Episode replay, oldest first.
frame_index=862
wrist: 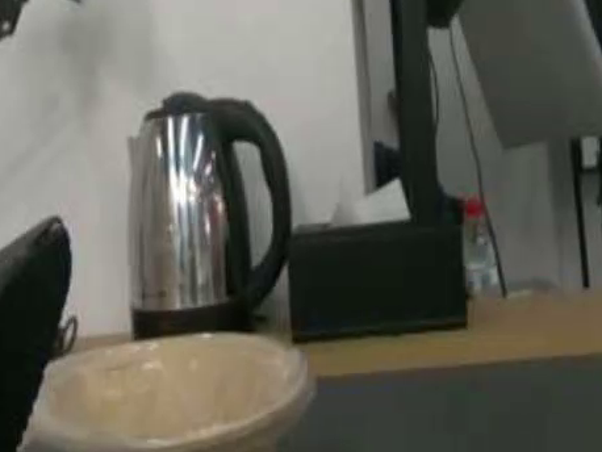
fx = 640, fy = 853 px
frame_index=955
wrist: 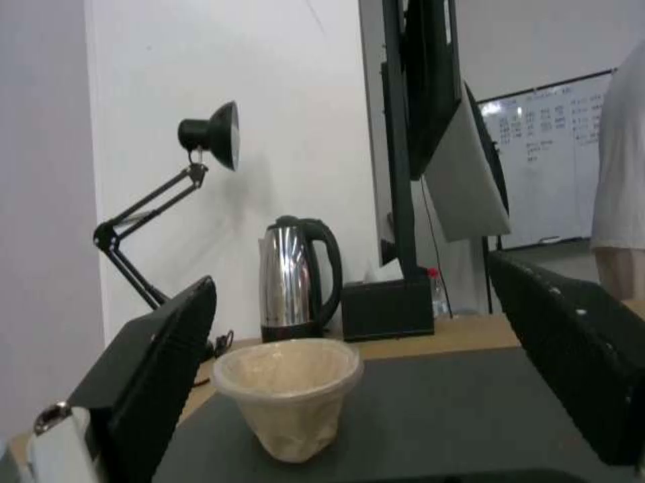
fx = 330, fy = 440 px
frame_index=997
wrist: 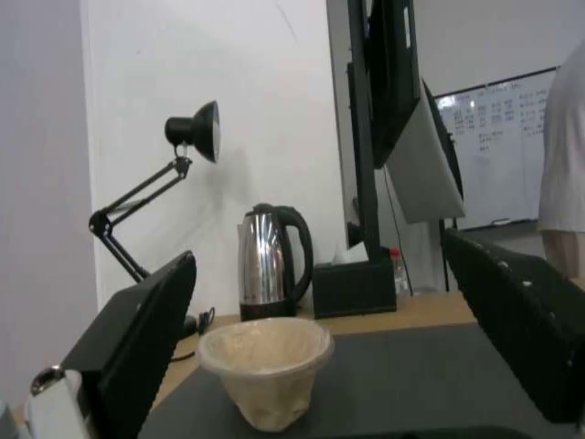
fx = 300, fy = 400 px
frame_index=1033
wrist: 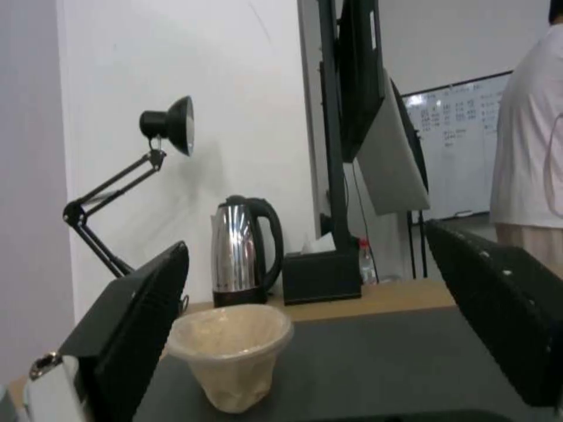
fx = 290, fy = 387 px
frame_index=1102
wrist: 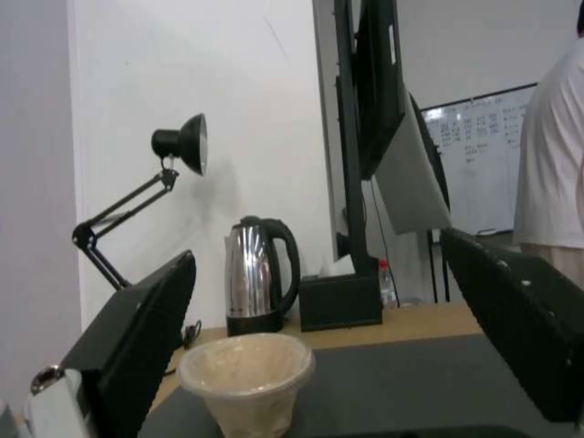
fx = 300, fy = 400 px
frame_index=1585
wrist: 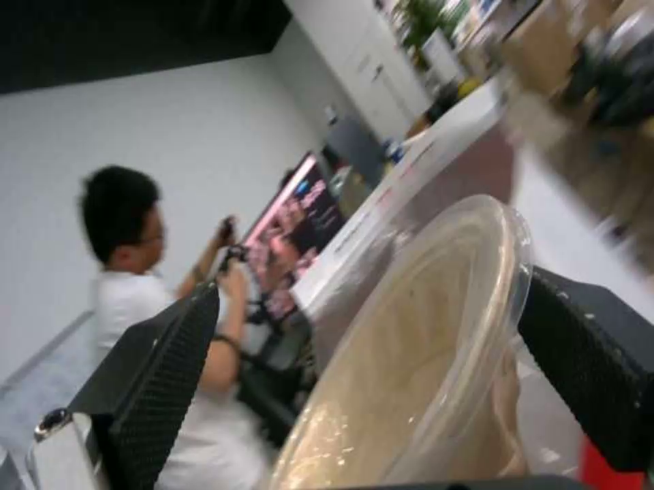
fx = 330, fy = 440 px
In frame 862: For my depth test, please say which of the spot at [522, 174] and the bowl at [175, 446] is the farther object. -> the spot at [522, 174]
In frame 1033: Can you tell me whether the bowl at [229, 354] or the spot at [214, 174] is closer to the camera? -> the bowl at [229, 354]
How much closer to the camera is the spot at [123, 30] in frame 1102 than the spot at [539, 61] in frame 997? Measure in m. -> 1.413 m
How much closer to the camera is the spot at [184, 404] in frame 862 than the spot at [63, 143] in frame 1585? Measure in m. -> 2.147 m
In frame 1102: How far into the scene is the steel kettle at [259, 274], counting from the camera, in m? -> ~0.763 m
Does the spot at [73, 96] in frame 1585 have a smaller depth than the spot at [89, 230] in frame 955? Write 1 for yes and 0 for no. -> 0
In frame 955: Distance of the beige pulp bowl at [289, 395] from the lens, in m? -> ~0.270 m
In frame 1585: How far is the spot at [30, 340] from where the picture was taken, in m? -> ~1.921 m
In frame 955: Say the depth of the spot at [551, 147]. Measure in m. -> ~2.402 m
